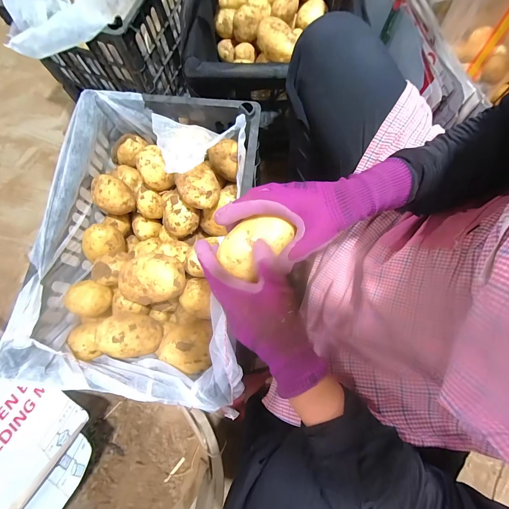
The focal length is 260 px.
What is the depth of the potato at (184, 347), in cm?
45.2
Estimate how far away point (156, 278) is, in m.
0.415
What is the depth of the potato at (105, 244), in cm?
50.5
